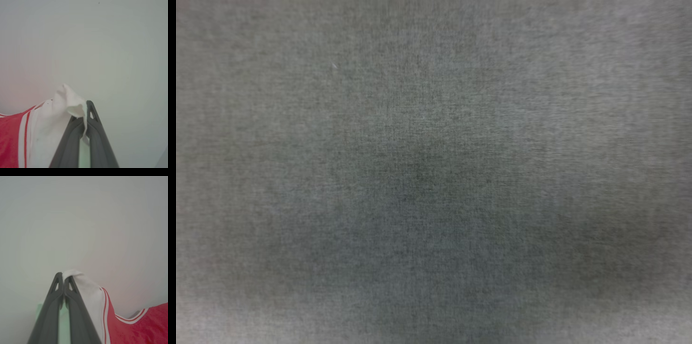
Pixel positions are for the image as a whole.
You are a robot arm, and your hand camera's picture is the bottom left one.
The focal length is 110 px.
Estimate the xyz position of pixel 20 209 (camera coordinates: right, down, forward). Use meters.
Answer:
(-0.115, -0.093, 0.193)

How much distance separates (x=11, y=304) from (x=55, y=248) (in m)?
0.137

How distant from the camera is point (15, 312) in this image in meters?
0.204

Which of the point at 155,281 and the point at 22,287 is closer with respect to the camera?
the point at 22,287

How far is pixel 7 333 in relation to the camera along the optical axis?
19.0 centimetres

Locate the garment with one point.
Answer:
(149, 325)

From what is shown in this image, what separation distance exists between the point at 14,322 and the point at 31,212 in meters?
0.211

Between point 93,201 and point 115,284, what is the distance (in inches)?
7.50

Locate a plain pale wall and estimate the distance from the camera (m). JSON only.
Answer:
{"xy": [32, 222], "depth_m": 0.203}

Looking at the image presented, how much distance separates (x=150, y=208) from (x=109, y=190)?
10.6cm

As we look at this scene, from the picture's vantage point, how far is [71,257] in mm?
240

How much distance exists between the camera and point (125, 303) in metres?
0.301

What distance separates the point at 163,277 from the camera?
328 mm

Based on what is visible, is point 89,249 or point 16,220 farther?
point 89,249

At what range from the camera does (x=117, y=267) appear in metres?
0.277

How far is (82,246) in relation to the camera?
0.806 feet

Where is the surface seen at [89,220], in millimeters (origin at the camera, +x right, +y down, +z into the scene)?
(10, -81, 242)

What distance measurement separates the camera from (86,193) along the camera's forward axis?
0.228 meters

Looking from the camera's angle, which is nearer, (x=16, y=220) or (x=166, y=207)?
(x=16, y=220)
